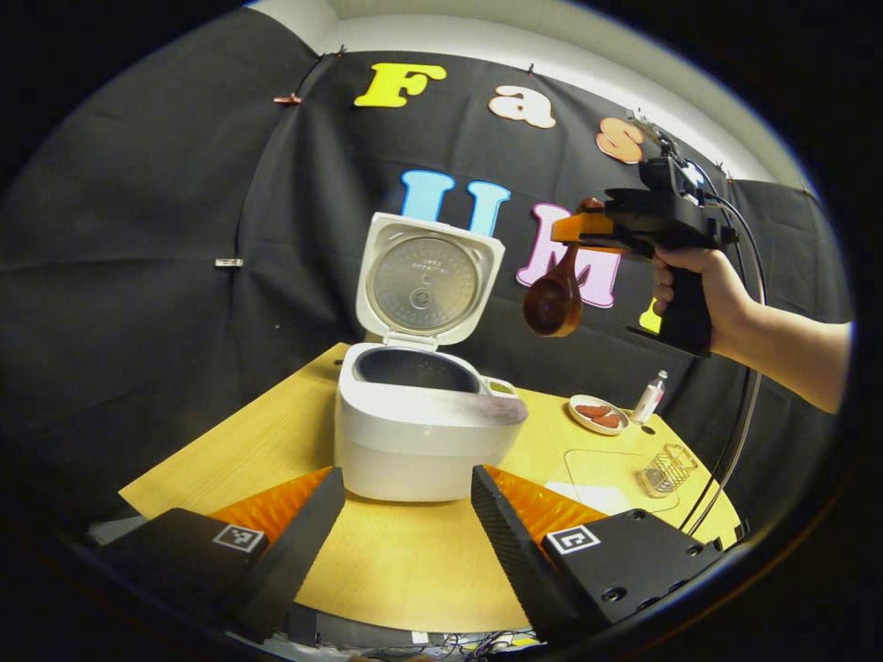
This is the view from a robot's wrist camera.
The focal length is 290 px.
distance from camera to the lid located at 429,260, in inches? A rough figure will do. 19 in
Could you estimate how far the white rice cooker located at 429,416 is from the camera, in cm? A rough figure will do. 28 cm
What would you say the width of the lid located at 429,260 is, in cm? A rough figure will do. 23 cm
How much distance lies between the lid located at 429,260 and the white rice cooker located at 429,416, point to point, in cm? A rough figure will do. 32 cm
